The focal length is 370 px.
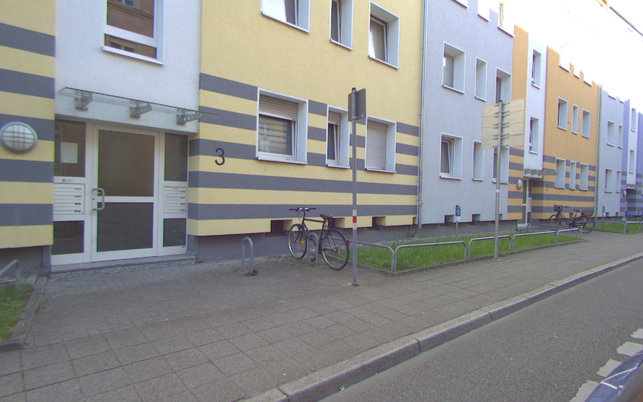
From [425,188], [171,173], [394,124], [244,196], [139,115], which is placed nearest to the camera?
[139,115]

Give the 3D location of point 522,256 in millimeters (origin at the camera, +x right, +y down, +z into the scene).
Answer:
(4728, 1252, 8830)

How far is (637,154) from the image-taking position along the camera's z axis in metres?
25.2

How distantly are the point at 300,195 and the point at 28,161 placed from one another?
4705 millimetres

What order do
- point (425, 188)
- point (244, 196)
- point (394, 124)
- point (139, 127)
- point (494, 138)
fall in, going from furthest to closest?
1. point (425, 188)
2. point (394, 124)
3. point (494, 138)
4. point (244, 196)
5. point (139, 127)

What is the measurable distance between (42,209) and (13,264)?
3.61 ft

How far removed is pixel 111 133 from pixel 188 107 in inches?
108

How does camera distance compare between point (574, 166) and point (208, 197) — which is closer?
point (208, 197)

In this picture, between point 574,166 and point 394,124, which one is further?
point 574,166

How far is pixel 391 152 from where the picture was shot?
33.9 ft

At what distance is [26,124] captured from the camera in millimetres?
4795

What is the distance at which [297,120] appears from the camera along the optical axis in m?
8.30

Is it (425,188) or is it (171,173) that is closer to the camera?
(171,173)

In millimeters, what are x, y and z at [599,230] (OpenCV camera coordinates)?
(12205, 1230, 16537)

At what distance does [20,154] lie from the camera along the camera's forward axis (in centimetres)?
483

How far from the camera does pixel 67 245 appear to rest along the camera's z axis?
5.69 meters

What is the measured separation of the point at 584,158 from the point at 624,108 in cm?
706

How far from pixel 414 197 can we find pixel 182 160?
22.2 ft

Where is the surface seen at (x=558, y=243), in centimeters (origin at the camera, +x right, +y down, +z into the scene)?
(703, 122, 1118)

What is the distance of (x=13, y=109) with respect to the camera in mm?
4751

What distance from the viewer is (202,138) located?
6468 mm

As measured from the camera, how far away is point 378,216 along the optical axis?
1028 cm

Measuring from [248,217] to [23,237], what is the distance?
135 inches
